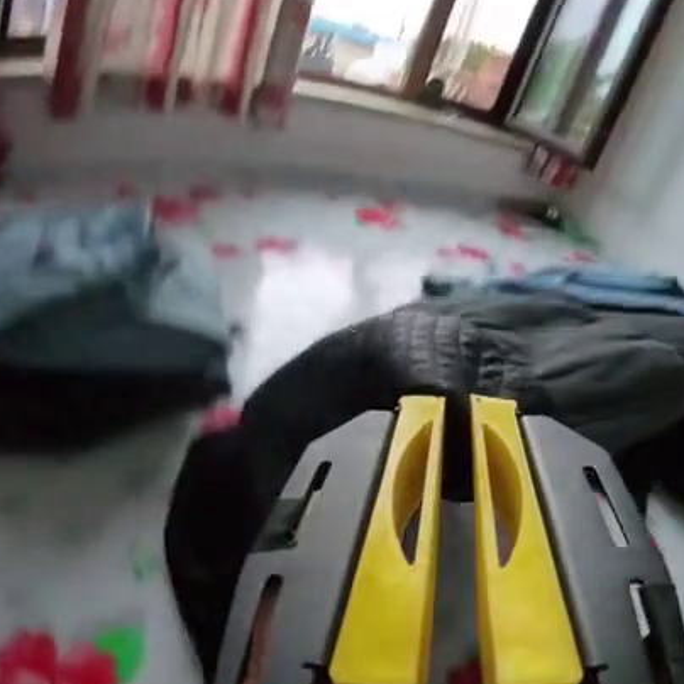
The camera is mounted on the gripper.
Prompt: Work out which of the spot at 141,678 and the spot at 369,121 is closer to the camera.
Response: In this photo, of the spot at 141,678 and the spot at 369,121, the one closer to the camera is the spot at 141,678.

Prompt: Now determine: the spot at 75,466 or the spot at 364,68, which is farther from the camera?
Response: Comparing the spot at 364,68 and the spot at 75,466, the more distant object is the spot at 364,68.

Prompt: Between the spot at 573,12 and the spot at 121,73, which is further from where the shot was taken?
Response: Comparing the spot at 121,73 with the spot at 573,12, the object at greater depth is the spot at 573,12.

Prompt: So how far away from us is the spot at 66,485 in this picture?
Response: The depth at the spot at 66,485 is 0.69 metres.

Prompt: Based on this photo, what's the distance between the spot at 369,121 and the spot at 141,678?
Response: The 3D distance between the spot at 369,121 and the spot at 141,678 comes to 2.10 metres.

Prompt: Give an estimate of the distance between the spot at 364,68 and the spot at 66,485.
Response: Taking depth into account, the spot at 364,68 and the spot at 66,485 are 2.09 metres apart.

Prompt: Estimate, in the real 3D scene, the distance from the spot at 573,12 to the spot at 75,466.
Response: A string stretched from the spot at 573,12 to the spot at 75,466 would measure 2.83 metres.

